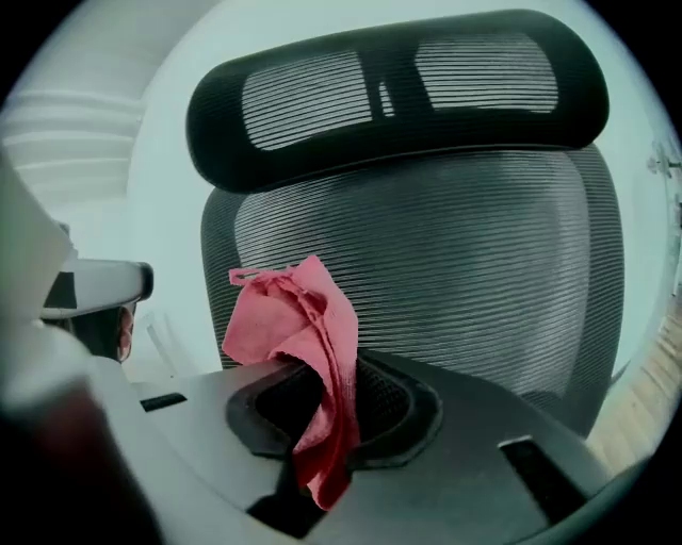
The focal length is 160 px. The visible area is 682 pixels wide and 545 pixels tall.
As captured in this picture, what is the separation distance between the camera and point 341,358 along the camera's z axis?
8.8 cm

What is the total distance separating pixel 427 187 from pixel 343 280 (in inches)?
3.91

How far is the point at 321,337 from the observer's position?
92 mm

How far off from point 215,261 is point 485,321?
0.279 metres

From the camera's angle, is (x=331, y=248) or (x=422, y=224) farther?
(x=331, y=248)

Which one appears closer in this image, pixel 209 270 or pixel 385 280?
pixel 385 280

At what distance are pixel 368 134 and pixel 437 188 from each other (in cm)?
6.6

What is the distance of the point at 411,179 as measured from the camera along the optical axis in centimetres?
11.1

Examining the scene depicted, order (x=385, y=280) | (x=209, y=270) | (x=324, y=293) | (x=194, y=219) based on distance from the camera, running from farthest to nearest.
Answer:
(x=194, y=219) → (x=209, y=270) → (x=385, y=280) → (x=324, y=293)

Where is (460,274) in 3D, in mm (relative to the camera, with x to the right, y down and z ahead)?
(87, 3, 102)

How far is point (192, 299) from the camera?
27.6 centimetres

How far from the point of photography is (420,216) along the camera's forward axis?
110 mm

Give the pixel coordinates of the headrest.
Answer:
(394, 91)

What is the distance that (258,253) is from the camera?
0.166 metres

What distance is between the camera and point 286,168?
0.116m

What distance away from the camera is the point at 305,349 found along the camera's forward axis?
8.5 cm

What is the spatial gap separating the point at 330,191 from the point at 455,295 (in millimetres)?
133

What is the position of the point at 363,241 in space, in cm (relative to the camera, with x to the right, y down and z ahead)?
(1.8, -2.3, 12.6)
